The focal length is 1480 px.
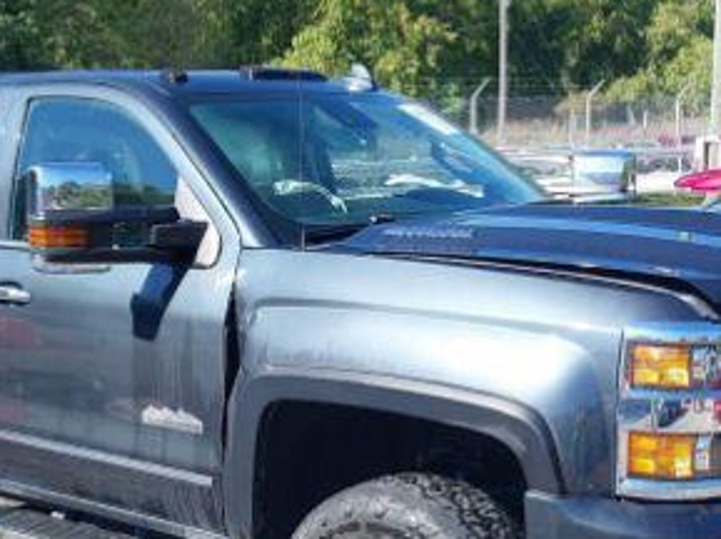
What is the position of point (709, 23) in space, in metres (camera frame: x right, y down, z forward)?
(13.78, -9.65, 60.69)

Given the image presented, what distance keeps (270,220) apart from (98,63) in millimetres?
35323

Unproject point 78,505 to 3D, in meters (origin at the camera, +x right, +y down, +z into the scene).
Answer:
(-0.92, 0.77, 4.75)

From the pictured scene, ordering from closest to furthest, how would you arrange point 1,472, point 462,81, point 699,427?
1. point 699,427
2. point 1,472
3. point 462,81

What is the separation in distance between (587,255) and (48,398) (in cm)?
191

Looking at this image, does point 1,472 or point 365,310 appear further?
point 1,472

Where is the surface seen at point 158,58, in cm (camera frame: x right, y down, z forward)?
(-585, -606, 4309)

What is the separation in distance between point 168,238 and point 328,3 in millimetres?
46665

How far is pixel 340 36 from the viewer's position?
163ft

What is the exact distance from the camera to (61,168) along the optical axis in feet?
13.6

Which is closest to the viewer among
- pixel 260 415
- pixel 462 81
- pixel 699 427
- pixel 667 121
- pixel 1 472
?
pixel 699 427

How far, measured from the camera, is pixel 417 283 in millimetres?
3821

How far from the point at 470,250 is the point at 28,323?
1629 millimetres

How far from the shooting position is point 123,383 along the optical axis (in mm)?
4467

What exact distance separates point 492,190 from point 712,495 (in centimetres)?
183

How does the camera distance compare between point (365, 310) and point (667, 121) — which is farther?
point (667, 121)

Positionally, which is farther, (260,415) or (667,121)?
(667,121)

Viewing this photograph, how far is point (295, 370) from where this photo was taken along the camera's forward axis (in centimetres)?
397

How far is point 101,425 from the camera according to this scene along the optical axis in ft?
14.9

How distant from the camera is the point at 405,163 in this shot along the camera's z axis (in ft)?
16.5

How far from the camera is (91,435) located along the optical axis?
4589 mm

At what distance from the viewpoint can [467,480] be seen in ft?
13.8

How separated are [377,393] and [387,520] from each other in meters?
0.33
